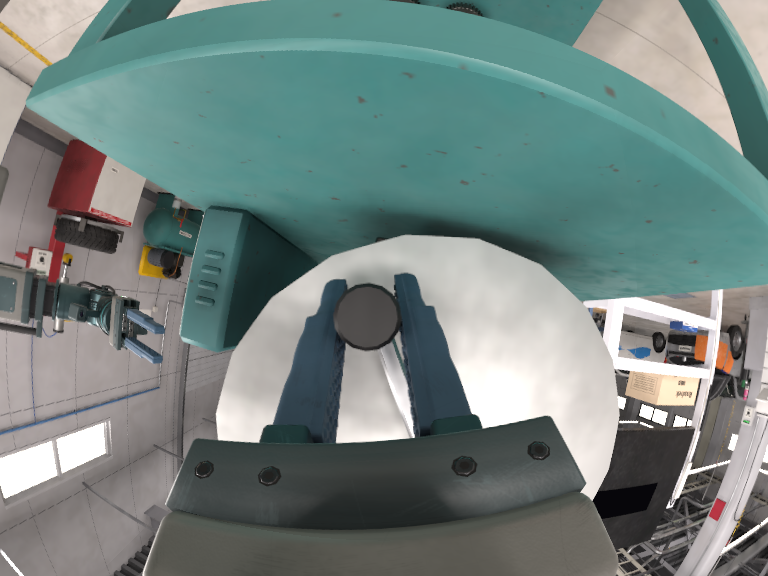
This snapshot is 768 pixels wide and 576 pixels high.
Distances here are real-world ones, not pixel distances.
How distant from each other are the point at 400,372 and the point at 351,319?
0.087 m

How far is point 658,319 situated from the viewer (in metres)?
1.296

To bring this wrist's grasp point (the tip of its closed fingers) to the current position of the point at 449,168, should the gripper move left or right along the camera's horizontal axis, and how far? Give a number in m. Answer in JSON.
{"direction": "right", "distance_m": 0.038}

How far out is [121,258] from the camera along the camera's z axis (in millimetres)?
2782

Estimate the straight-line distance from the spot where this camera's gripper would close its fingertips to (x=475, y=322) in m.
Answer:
0.090

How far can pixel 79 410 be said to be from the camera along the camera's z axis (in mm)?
2164

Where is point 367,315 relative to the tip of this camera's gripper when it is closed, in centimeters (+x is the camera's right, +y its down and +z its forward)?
(0.1, 0.8, -5.8)

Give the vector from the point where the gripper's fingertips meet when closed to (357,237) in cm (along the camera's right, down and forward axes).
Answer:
(-2.3, -5.7, 18.2)

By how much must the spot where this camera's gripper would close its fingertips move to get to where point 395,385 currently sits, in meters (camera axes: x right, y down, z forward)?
(0.013, 0.056, 0.016)

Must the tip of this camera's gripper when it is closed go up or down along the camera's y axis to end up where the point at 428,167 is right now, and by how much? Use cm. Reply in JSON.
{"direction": "up", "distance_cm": 6.1}

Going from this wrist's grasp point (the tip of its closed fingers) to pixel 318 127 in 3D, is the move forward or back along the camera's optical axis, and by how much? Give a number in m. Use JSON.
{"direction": "back", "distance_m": 0.039}

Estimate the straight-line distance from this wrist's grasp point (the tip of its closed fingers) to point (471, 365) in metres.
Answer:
0.099

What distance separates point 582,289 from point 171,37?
0.456m

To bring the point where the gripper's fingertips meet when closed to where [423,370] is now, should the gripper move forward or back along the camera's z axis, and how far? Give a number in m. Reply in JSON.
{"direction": "back", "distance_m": 0.075}

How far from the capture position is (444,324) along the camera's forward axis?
0.219 metres

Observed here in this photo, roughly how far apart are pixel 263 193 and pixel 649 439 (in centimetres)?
163.9

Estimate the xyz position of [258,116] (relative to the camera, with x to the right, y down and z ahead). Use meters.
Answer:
(-0.057, -0.077, 0.123)

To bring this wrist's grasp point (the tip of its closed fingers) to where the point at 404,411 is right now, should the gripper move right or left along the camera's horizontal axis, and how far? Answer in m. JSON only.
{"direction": "right", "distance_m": 0.019}

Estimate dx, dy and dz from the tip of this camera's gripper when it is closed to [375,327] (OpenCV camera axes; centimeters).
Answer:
(0.4, 1.2, -5.8)

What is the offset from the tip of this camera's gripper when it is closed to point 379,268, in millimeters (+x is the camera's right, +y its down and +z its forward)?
(3, -15, 54)
